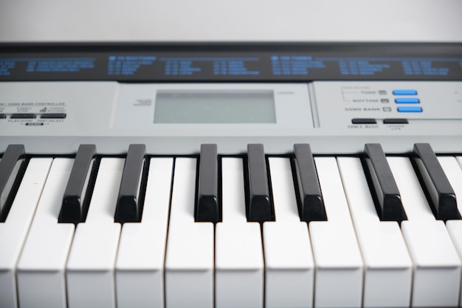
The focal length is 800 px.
Before I do anything, I need to know how wide the black key at (130, 186) is. (in centimetres) 1.1
Estimate the true distance between the black key at (130, 186) and the lcd display screen at (215, 106). (in centimetres) 8.8
Next: overall length of the lcd display screen at (215, 106). (in centimetres) 7.4
